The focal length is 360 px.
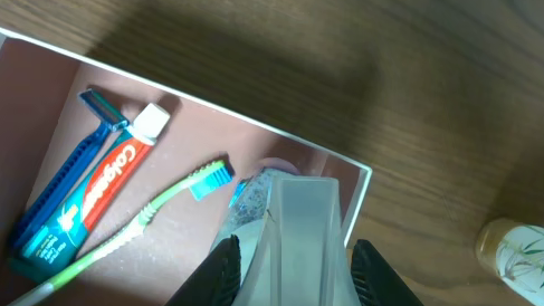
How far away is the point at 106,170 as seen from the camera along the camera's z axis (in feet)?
0.797

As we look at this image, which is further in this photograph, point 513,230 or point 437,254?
point 437,254

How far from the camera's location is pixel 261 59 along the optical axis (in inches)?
10.33

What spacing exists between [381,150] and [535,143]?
13.3 centimetres

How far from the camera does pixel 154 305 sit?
272 mm

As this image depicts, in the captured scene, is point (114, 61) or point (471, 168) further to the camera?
point (471, 168)

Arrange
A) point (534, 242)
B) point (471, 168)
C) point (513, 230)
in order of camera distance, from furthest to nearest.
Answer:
1. point (471, 168)
2. point (513, 230)
3. point (534, 242)

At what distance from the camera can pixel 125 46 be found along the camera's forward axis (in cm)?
25.6

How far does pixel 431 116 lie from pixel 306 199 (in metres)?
0.232

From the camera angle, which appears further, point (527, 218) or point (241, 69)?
point (527, 218)

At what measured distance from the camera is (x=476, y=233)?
0.286 metres

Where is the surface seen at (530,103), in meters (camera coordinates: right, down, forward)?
(0.211, -0.040, 0.279)

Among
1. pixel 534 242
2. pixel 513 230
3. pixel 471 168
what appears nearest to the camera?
pixel 534 242

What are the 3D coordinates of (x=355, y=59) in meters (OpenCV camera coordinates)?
(0.063, -0.070, 0.267)

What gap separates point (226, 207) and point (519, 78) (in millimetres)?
254

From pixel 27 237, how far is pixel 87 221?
41 millimetres

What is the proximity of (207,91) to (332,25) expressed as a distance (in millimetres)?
104

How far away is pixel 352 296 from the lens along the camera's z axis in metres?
0.073

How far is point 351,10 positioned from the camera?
263 mm

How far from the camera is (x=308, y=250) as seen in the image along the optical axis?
0.075m

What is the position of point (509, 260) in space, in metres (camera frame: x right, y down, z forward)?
(0.167, 0.076, 0.246)

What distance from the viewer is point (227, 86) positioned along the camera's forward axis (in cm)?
26.3

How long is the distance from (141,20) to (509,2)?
11.16 inches
